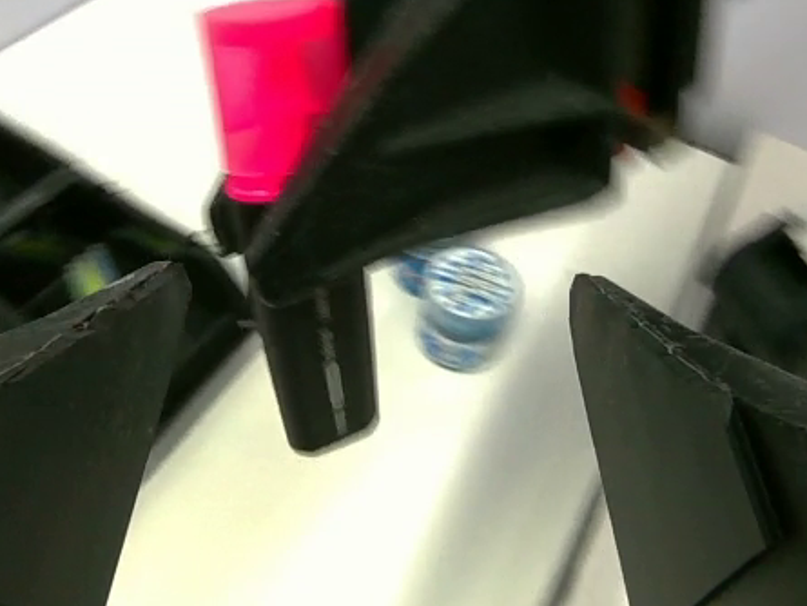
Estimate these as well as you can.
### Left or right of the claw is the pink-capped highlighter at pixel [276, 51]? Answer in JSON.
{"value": "left"}

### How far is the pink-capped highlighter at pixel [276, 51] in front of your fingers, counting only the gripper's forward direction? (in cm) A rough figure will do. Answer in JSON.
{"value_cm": 2}

